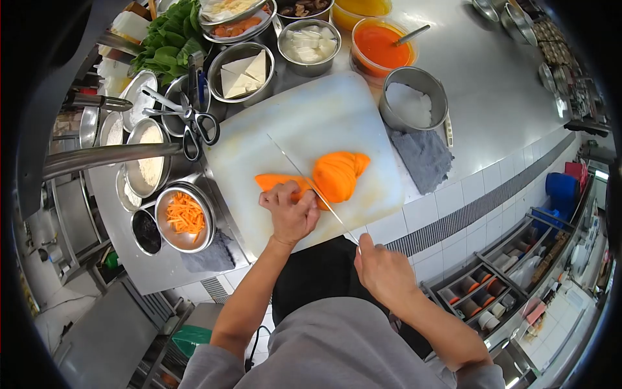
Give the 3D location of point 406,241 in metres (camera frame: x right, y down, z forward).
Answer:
(0.696, 0.261, 1.433)

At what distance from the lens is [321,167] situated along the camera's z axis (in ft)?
1.305

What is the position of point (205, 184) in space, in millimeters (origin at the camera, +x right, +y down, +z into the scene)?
(-282, -60, 446)

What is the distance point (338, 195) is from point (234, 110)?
32.4cm

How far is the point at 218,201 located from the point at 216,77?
0.974ft

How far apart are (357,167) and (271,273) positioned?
0.275 m

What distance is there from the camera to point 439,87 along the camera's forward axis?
0.962 ft

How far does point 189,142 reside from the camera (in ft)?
1.021

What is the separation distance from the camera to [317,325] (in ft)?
1.055

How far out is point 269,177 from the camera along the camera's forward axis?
1.250 feet

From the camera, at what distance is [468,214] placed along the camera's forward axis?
4.800ft

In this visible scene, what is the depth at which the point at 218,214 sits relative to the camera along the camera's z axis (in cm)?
46.7

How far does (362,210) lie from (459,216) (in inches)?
60.34

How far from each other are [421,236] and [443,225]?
22.9 centimetres

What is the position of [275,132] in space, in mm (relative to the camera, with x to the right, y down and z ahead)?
(-86, -156, 388)

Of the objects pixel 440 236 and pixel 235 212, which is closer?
pixel 235 212

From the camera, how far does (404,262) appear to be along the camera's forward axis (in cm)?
29.2

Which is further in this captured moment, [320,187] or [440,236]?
[440,236]

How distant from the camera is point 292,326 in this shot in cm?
35.6

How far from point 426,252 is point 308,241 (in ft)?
4.484
